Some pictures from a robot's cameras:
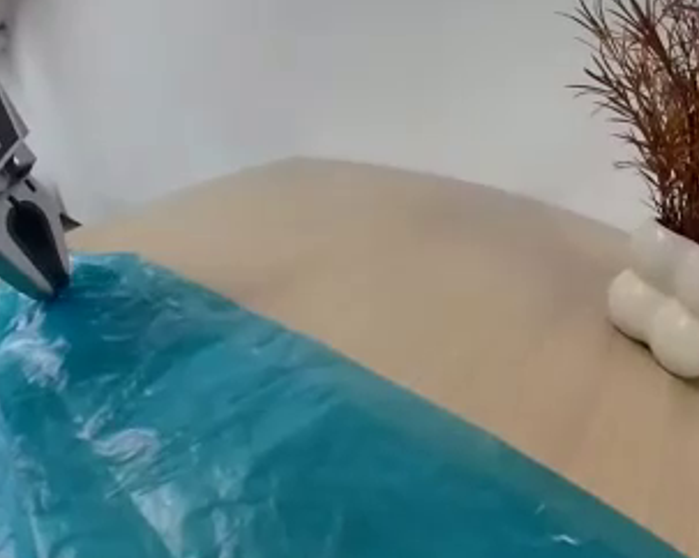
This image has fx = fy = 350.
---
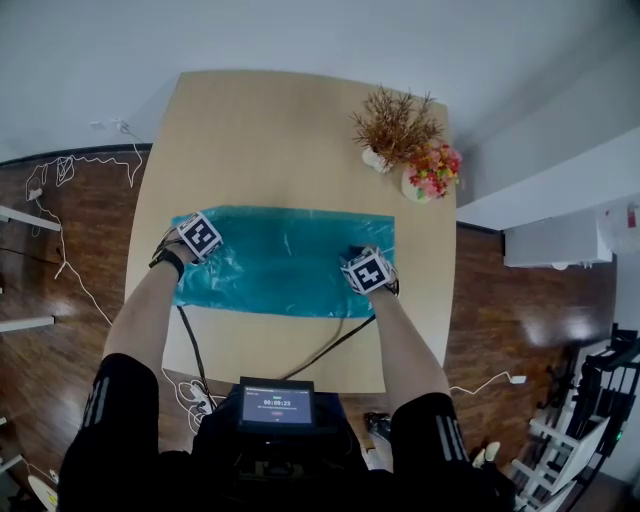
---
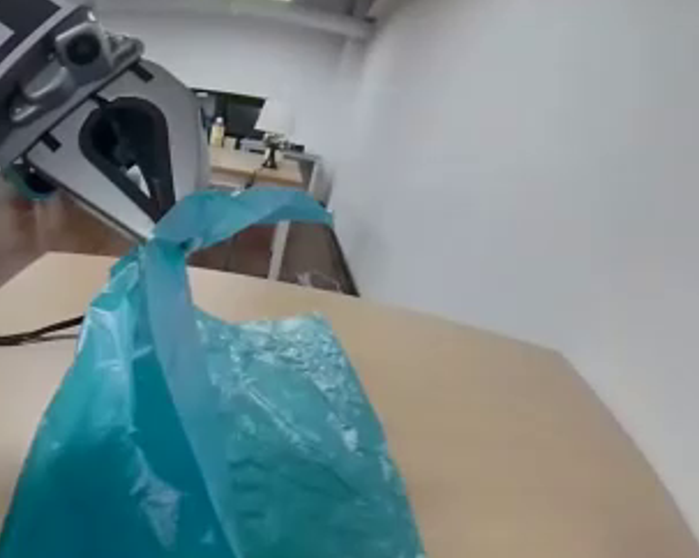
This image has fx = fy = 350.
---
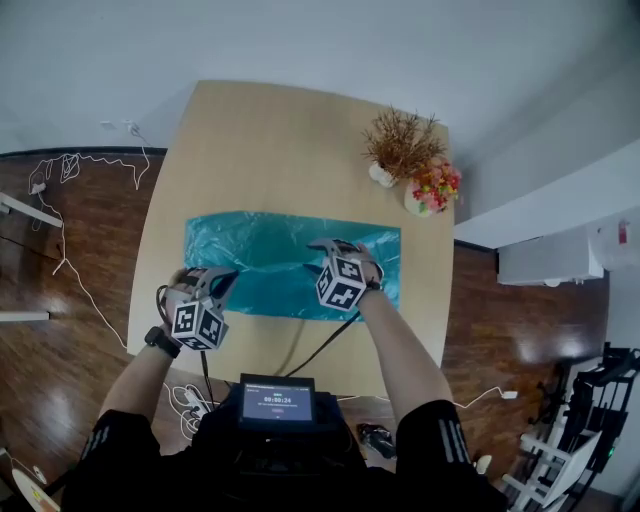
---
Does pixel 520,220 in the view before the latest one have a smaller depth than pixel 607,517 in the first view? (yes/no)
no
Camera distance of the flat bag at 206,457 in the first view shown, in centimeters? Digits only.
12.9
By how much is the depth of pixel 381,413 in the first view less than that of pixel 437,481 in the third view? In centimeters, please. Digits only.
11.8
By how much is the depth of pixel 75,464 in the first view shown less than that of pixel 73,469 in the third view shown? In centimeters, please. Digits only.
5.1
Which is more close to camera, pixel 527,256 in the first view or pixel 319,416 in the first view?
pixel 319,416 in the first view
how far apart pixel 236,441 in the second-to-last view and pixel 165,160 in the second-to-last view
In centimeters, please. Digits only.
20.7
